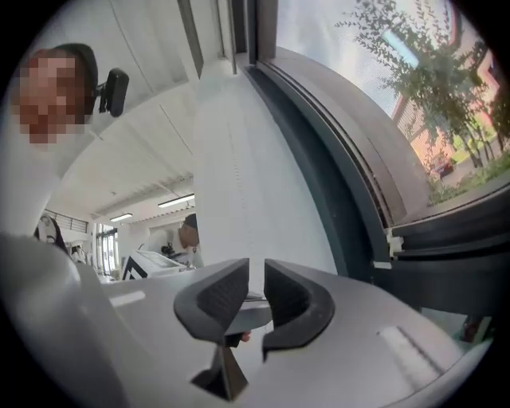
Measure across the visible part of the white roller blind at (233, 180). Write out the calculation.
Actual size: about 22.4 cm
Opposite edges: (196, 192), (295, 162)
Size in pixels = sqrt((295 - 196)^2 + (192 - 162)^2) = 103 px
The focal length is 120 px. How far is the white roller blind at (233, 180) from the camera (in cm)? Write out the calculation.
Distance = focal length * actual size / size in pixels = 120 * 22.4 / 103 = 26.1 cm
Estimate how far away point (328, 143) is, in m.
0.191
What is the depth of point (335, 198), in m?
0.193
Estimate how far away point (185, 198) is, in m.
2.974
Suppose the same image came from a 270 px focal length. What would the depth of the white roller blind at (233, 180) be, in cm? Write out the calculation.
Distance = focal length * actual size / size in pixels = 270 * 22.4 / 103 = 58.7 cm
